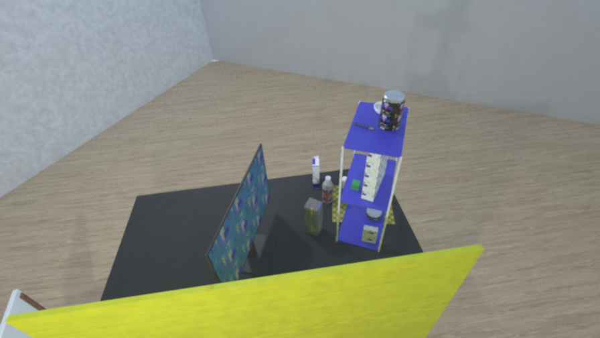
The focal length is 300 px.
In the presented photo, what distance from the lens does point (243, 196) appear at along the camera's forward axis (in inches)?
50.01

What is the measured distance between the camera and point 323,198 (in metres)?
1.752

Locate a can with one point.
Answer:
(373, 214)

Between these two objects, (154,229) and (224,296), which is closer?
(224,296)

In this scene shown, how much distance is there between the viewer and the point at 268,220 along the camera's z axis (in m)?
1.682

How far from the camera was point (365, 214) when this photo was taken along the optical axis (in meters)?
1.677

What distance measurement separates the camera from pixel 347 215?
5.499 ft

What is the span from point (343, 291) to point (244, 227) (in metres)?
0.493

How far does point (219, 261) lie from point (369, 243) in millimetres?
779

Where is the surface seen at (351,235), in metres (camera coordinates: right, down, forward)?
(0.271, 0.345, 1.581)

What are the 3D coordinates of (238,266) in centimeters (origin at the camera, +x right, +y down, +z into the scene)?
(-26.5, 42.1, 130.8)

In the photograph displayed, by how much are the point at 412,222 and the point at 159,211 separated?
2055 millimetres

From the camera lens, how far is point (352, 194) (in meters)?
1.380

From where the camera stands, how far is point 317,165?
1723 mm

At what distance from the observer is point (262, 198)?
153.5cm

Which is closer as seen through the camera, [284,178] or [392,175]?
[392,175]

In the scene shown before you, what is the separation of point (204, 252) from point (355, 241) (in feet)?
2.540

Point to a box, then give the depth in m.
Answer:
(369, 234), 1.497 m

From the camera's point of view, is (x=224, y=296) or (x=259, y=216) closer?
(x=224, y=296)
